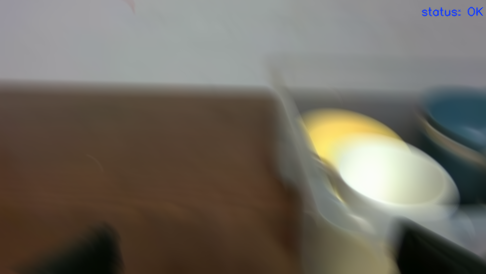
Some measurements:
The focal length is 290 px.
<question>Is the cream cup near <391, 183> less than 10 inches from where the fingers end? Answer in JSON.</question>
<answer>{"value": true}</answer>
